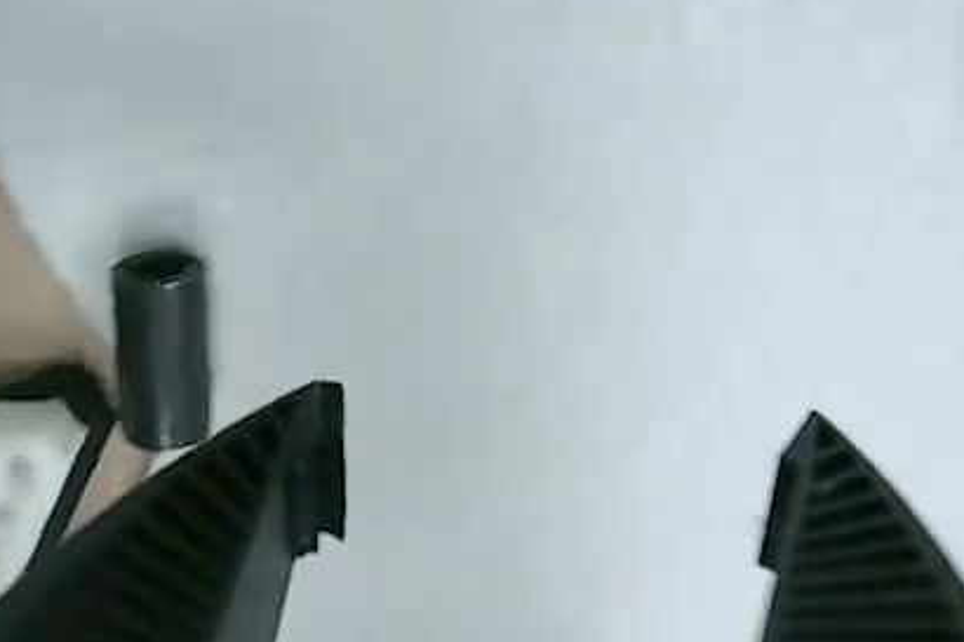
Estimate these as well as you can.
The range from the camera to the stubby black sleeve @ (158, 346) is 19.1 cm.
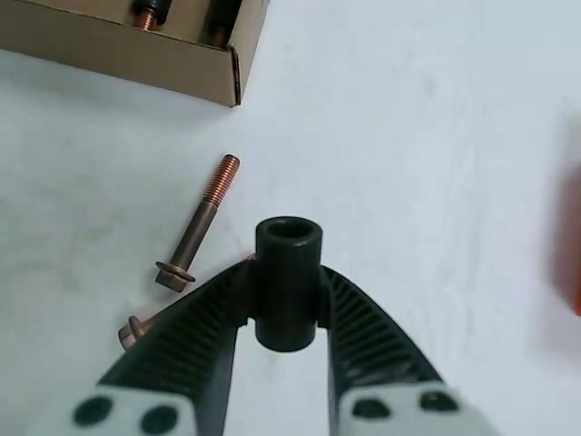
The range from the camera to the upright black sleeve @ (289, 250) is 11.7 cm.
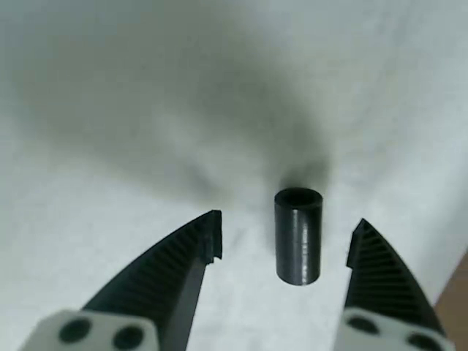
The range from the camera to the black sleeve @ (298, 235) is 13.1 cm.
